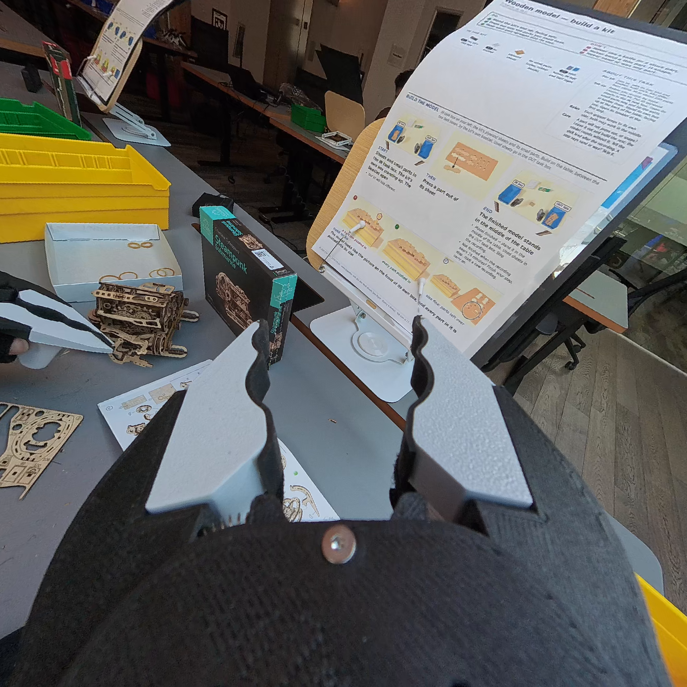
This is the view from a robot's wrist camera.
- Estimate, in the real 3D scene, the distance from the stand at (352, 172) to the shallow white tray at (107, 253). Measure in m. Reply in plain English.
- Roughly 0.473m.
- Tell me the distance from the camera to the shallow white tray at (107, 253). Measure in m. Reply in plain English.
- Its depth is about 0.536m.
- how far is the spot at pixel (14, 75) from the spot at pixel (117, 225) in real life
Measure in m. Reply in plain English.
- Straight line: 1.244m.
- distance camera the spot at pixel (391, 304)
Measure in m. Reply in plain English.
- Approximately 0.408m.
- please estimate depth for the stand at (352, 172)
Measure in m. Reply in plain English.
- Approximately 0.431m.
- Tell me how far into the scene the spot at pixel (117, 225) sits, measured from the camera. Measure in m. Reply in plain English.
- The spot at pixel (117, 225) sits about 0.553m away.
